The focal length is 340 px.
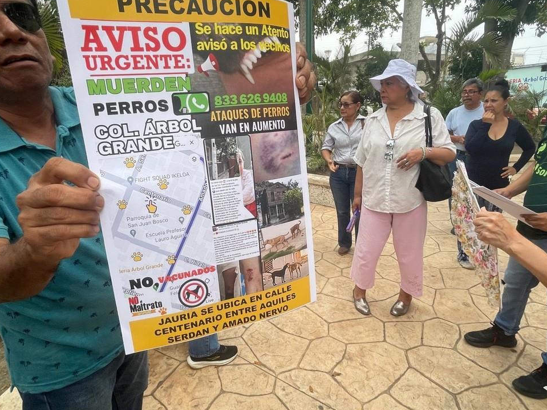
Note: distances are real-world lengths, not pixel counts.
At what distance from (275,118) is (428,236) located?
4.14 metres

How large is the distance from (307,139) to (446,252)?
13.2ft

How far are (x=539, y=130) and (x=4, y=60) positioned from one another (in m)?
10.2

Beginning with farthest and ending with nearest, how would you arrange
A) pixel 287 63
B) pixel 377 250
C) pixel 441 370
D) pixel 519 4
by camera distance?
pixel 519 4 > pixel 377 250 > pixel 441 370 > pixel 287 63

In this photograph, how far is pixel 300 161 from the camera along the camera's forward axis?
1056 mm

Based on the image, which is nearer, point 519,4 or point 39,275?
point 39,275

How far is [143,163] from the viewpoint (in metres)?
0.87

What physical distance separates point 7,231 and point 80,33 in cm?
51

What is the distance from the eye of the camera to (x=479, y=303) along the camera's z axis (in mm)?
3032

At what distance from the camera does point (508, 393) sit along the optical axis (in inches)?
82.4

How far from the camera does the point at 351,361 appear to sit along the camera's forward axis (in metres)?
2.44

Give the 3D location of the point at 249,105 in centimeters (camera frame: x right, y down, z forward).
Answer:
(-6, -28, 97)

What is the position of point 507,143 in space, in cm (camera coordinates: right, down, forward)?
(214, -56, 299)

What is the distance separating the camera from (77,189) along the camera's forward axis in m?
0.79

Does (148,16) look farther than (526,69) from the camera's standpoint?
No

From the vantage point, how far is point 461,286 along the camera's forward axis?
3309 mm

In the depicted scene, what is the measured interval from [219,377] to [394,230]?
5.60 ft

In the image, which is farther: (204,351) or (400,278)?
(400,278)

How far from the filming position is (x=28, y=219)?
2.54 feet

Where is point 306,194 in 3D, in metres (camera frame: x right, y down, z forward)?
(0.11, -0.03, 1.07)

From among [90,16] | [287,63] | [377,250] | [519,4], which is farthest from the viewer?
[519,4]

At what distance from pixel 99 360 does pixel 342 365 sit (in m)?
1.76

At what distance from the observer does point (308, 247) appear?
3.64 feet
